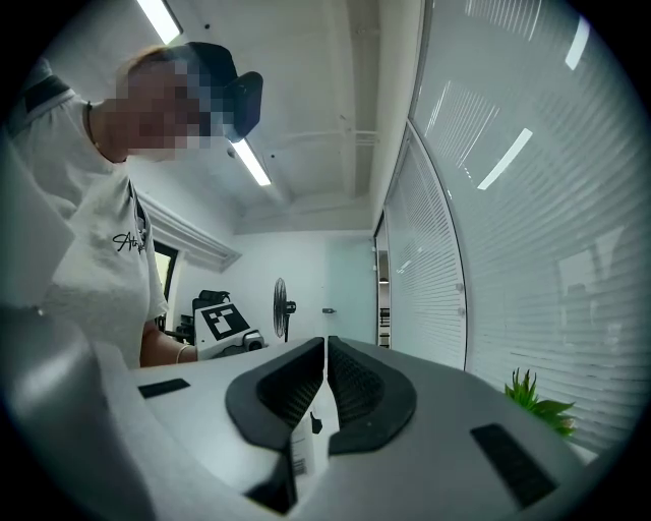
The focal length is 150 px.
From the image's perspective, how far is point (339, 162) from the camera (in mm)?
2380

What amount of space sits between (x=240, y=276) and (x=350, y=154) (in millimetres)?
2974

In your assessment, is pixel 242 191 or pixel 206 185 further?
pixel 242 191

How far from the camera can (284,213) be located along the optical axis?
3128mm

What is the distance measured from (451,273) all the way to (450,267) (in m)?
0.030

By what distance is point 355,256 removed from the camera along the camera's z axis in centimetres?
261.9

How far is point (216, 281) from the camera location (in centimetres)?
284.1

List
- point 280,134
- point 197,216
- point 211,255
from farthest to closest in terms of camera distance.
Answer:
point 211,255 > point 197,216 > point 280,134

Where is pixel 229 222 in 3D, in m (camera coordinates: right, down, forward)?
(-2.206, -0.904, 3.052)

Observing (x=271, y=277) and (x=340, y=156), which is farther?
(x=271, y=277)

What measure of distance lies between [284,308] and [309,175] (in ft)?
7.804

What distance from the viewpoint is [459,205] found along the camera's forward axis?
1.703 ft

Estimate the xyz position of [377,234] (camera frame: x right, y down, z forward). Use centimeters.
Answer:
(85.4, -48.4, 255.8)

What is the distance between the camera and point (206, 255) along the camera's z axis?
8.578 ft

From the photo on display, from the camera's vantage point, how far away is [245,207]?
3369 millimetres

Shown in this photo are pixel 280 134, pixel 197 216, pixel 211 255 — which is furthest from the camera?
pixel 211 255

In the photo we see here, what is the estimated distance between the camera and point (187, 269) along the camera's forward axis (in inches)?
85.36

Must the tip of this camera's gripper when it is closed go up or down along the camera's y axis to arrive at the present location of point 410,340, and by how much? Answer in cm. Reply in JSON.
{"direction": "down", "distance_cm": 51.2}

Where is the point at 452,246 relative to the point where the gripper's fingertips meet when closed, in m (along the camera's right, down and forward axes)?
(0.565, -0.125, 0.479)

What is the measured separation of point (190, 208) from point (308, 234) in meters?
2.212

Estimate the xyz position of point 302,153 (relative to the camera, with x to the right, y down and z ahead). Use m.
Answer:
(-0.416, -1.788, 2.192)

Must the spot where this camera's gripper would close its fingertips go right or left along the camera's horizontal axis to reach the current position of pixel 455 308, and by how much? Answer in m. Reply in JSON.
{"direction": "right", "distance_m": 0.555}

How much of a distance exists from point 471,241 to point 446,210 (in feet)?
0.716

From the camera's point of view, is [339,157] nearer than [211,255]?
Yes

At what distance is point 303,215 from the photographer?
303.7 cm

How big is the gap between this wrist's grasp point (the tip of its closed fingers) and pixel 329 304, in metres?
2.446

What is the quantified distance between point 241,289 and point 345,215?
2.498 metres
